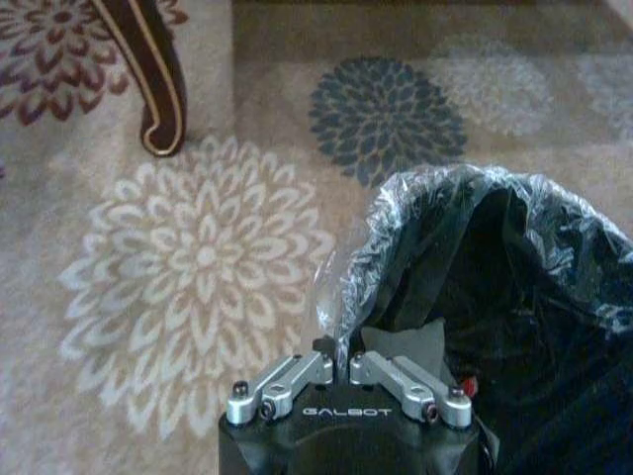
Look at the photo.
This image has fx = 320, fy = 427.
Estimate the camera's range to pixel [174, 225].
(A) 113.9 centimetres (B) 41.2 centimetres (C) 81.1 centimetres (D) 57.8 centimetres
(D)
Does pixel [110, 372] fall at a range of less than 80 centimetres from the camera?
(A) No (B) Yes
(B)
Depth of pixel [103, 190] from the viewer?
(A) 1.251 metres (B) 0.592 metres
(B)
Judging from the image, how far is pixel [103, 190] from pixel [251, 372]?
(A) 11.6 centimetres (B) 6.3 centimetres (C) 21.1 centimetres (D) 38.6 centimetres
(D)
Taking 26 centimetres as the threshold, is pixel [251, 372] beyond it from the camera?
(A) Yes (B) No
(A)
